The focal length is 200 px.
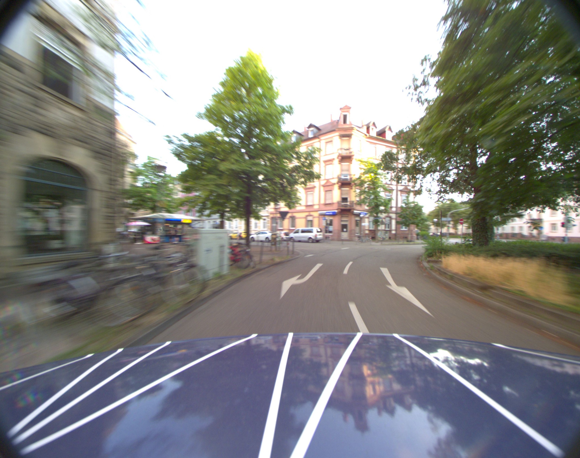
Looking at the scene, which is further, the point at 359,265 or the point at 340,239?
the point at 340,239

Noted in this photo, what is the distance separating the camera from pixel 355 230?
28.9 meters

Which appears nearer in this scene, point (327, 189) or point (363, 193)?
point (363, 193)

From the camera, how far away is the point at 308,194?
3230 centimetres

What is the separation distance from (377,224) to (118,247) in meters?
25.1

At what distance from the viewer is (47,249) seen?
11394 millimetres

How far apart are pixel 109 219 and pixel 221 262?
16.5 feet

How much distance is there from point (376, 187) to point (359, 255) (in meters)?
14.8

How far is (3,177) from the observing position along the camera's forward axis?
495cm

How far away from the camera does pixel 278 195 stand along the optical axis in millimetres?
13288

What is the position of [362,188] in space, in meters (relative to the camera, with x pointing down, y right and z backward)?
(-6.21, 10.48, -29.87)

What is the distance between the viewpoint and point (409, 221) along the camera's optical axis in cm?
2797

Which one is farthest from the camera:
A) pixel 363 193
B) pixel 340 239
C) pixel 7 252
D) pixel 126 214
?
pixel 340 239

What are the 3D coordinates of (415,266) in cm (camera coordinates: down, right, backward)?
(170, 606, -990)

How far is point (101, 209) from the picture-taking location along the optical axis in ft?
23.6

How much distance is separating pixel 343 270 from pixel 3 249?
9852mm

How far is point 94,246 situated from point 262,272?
5.82 m

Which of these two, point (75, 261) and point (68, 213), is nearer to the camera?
point (75, 261)

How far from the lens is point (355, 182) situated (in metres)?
25.5

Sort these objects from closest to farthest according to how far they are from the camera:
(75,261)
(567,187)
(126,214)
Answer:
(75,261)
(126,214)
(567,187)

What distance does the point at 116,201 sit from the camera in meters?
8.06

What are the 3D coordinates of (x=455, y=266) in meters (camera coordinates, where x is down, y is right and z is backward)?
(1.17, 5.56, -6.87)

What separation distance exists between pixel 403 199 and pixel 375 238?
852cm
